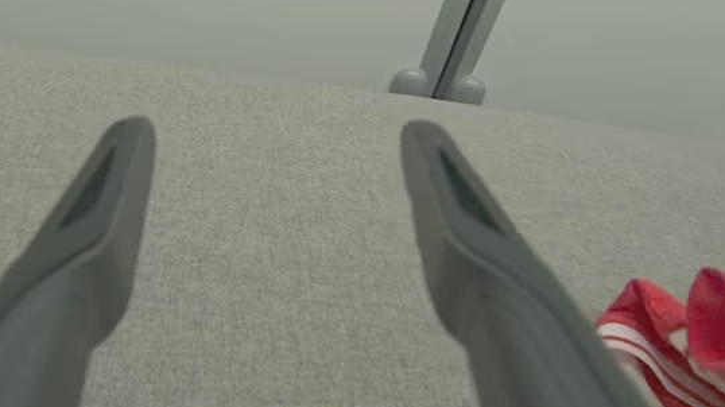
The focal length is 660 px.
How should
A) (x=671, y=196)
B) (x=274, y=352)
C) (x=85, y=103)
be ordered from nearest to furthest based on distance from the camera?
(x=274, y=352)
(x=85, y=103)
(x=671, y=196)

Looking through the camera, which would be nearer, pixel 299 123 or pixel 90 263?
pixel 90 263

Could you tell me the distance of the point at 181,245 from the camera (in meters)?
0.263

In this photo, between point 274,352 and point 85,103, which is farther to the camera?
point 85,103

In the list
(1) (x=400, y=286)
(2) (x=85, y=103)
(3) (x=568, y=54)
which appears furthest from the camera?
(3) (x=568, y=54)

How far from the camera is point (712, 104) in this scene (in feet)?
2.734

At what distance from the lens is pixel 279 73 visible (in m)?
0.707

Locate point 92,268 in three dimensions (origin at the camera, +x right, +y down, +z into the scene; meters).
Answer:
(-0.032, 0.008, 0.078)

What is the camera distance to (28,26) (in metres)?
0.623

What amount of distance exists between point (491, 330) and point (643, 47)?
2.537 ft

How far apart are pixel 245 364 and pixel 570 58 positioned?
0.633m

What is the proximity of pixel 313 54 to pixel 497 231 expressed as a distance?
2.102ft

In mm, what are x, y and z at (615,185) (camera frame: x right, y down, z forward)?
(141, -11, 390)

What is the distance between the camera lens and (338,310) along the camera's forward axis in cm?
26.0

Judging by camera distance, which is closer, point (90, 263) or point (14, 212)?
point (90, 263)

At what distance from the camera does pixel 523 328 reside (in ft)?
0.244

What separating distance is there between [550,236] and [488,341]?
26.4 centimetres

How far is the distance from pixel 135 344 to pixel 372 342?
84 mm

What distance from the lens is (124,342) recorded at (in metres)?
0.224

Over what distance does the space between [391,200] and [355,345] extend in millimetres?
92

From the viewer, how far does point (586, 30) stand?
73.6cm

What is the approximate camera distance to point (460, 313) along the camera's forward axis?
0.274ft

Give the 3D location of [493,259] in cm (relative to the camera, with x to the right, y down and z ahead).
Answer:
(1.5, 0.6, 8.0)
